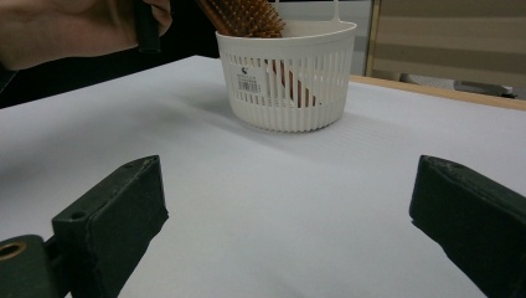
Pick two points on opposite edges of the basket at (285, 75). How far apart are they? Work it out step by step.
True span ≈ 13.9 cm
Edges: (228, 90), (351, 58)
Span in pixels = √((351 - 228)² + (90 - 58)²) = 127 px
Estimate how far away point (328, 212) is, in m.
0.197
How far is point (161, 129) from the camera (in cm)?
33.6
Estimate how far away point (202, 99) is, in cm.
41.1
